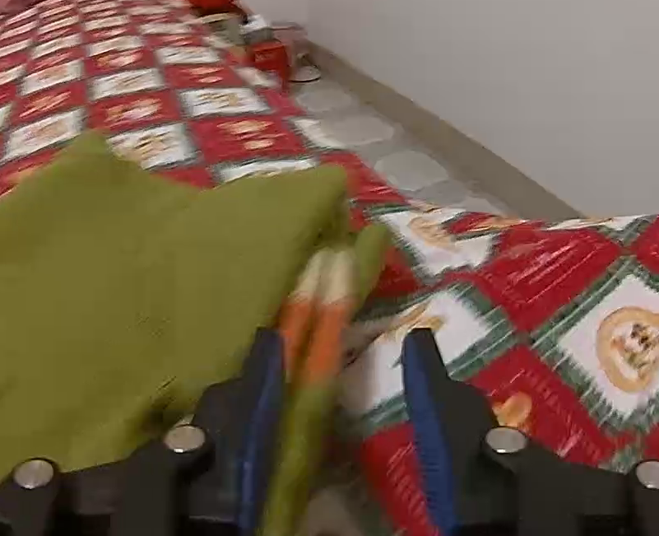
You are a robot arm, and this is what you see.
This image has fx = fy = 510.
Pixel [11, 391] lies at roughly 6 in from the camera.
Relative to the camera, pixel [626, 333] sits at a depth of 9 in.
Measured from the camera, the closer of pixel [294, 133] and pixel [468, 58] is pixel [294, 133].
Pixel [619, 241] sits 11 in from the camera.
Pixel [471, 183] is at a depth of 60 in.
